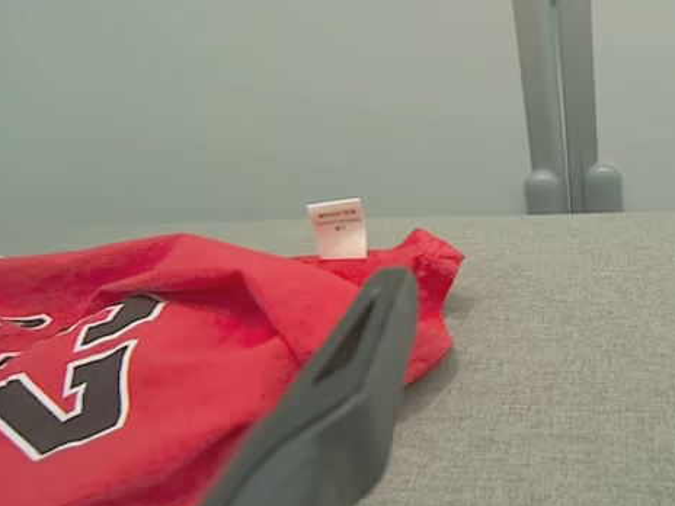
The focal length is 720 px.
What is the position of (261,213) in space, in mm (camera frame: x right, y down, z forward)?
(-74, -42, 783)

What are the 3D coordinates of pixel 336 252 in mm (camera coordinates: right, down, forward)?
(1, -1, 360)

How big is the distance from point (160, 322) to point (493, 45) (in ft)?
1.437

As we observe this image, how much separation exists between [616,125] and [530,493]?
467mm

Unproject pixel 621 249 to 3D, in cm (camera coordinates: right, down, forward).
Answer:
(14.5, -0.1, 35.0)

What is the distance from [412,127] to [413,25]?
9.5 centimetres

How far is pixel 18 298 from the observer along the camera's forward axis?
0.350m

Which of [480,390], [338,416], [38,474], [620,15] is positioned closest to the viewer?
[338,416]

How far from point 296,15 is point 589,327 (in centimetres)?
46.7

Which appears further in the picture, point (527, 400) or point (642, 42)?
point (642, 42)

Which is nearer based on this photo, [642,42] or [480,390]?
[480,390]

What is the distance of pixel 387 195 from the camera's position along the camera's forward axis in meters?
0.726

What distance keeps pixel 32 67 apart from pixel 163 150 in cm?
14.2

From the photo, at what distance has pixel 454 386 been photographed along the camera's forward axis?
0.946 ft

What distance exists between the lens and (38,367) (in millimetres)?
286

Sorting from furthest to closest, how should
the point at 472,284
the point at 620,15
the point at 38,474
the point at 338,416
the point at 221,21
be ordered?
the point at 221,21
the point at 620,15
the point at 472,284
the point at 38,474
the point at 338,416

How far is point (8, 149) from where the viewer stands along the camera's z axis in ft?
2.756

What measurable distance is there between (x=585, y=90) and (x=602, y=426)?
43.2 centimetres

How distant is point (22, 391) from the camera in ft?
0.909

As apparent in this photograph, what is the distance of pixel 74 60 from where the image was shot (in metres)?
0.763

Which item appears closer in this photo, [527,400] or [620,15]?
[527,400]

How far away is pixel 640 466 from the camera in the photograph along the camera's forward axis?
0.231 meters

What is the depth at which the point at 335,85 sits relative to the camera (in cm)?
68.7
